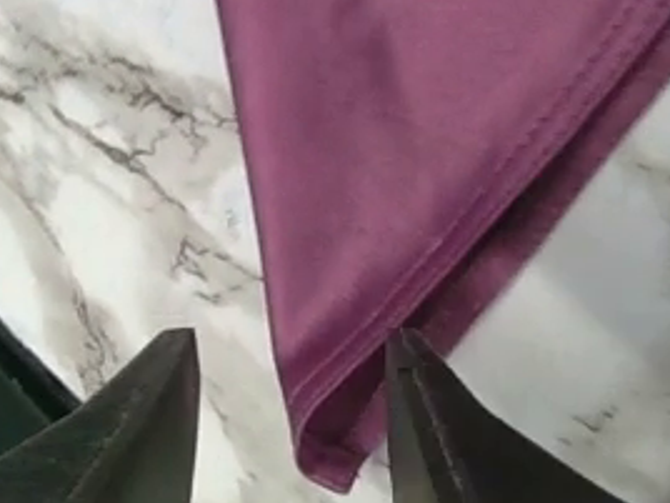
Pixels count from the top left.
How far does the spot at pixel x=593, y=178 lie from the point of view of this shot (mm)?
about 174 millimeters
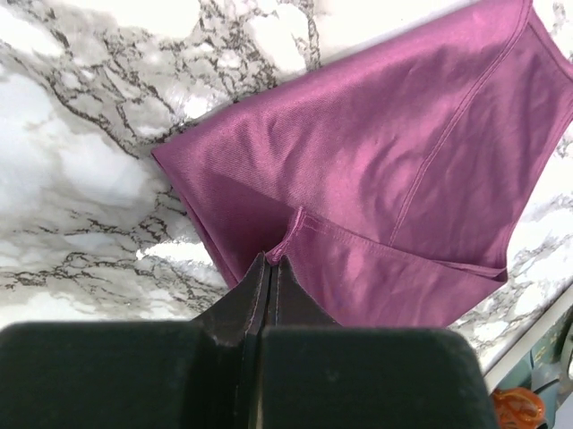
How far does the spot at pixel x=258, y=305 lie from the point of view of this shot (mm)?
about 90 millimeters
